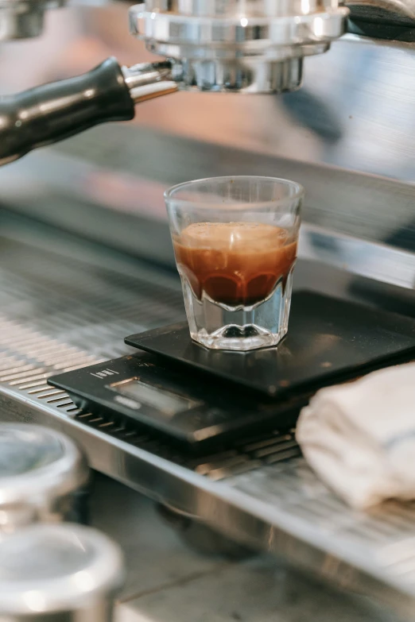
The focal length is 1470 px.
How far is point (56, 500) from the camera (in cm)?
67.9
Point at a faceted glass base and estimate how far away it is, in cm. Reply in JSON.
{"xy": [238, 320], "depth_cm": 76.8}
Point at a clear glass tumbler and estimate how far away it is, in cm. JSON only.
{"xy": [236, 257], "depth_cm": 75.9}
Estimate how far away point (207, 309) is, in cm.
77.4
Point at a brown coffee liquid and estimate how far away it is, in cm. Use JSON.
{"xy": [234, 259], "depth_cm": 75.9}
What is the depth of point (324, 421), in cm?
68.3
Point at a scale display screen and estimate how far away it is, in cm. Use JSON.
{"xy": [154, 396], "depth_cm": 72.6}
